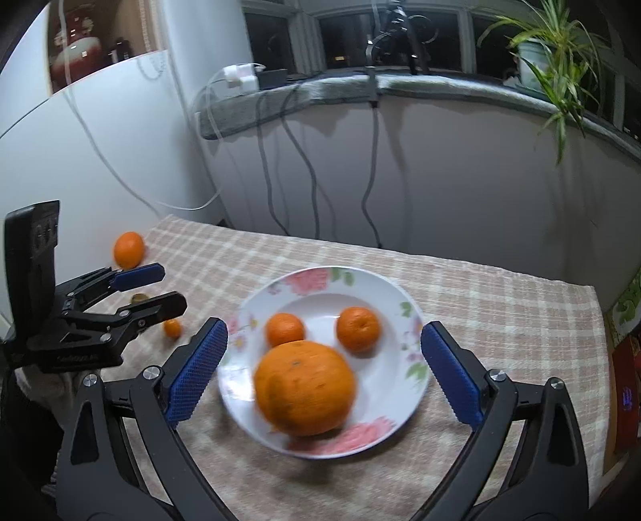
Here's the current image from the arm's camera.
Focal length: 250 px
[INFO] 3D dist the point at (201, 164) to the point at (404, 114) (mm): 511
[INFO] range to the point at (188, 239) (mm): 399
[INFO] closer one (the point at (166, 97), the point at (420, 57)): point at (420, 57)
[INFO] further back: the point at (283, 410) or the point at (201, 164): point at (201, 164)
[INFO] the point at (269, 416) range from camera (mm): 131
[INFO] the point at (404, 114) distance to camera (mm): 330
